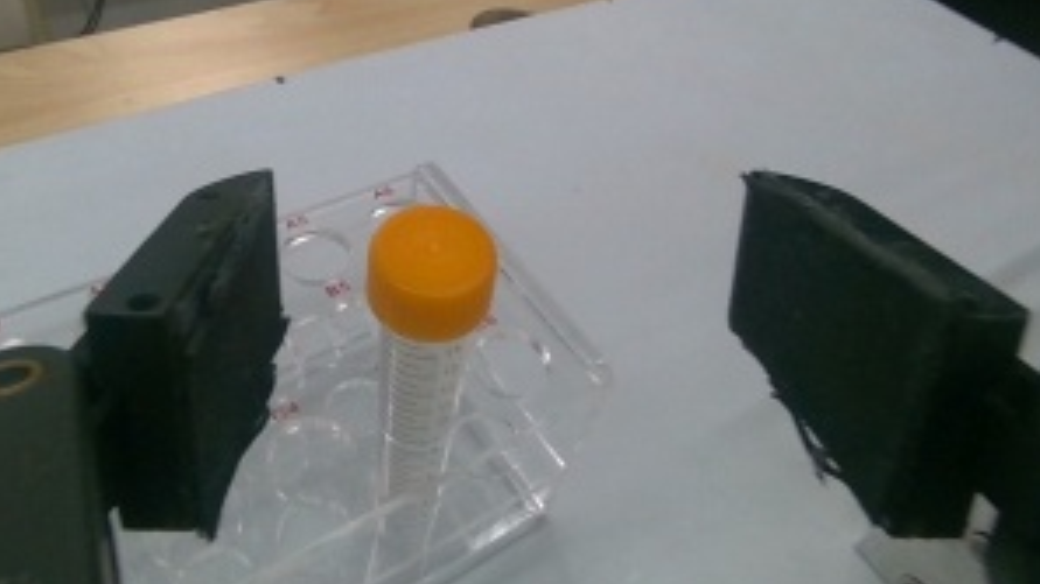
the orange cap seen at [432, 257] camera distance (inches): 4.7
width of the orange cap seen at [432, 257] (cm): 1.9
